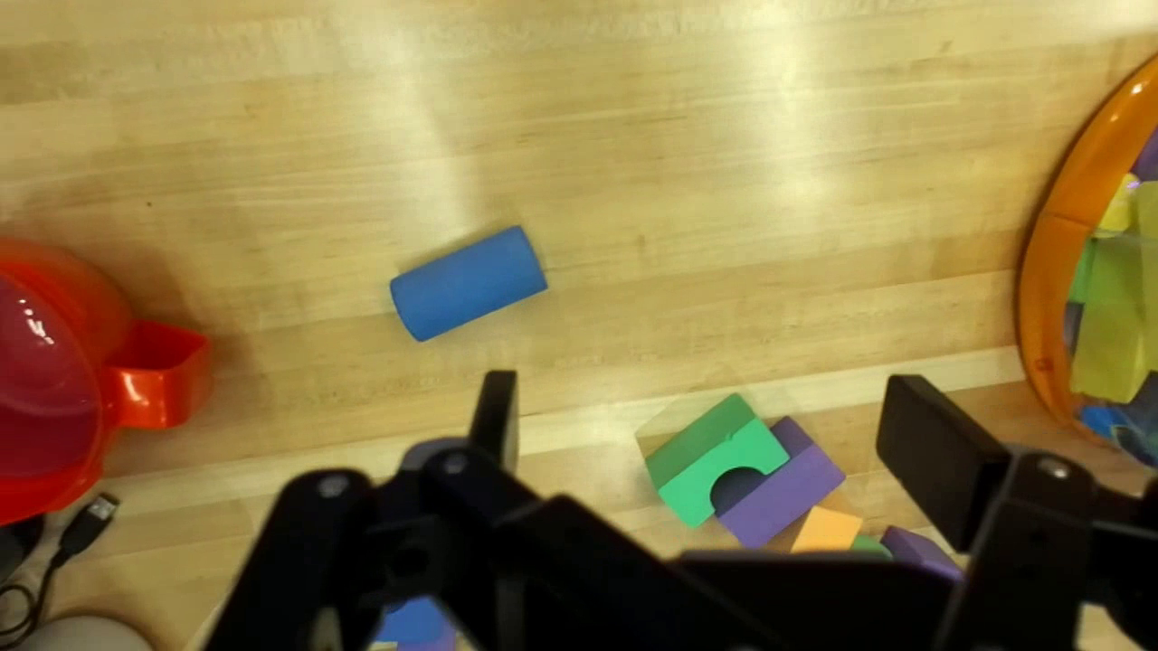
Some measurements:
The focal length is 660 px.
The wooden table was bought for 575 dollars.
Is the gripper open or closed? It is open.
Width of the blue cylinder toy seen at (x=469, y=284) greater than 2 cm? yes
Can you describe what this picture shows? A black robot gripper is over a light wooden table with colorful toy blocks, a red container on the left and an orange-rimmed container of blocks on the right.
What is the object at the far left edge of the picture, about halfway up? It is a shiny red plastic container with a spout-like part sticking out of its side.
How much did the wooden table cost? The wooden table cost 575 dollars.
